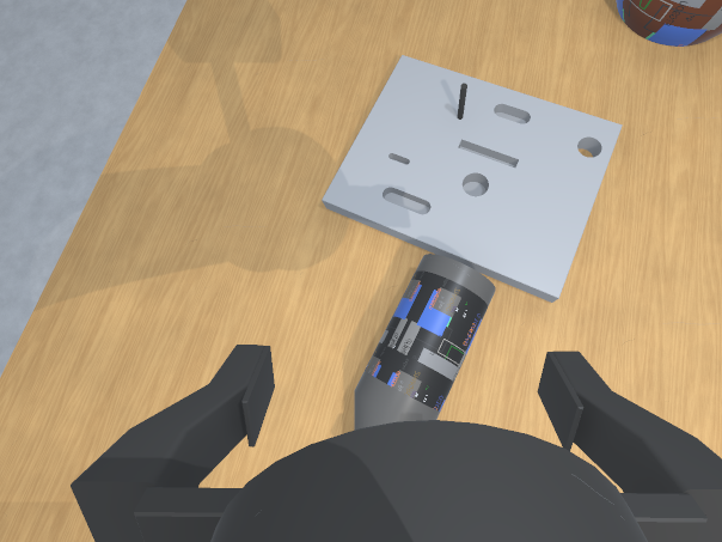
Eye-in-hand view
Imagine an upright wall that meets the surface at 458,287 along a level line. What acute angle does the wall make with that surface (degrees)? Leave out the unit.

80

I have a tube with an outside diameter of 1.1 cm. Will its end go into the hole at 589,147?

Yes.

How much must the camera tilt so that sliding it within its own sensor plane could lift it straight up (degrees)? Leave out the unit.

72

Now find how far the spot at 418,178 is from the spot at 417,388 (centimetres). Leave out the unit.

18.3

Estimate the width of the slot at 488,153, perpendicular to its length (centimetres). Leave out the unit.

0.9

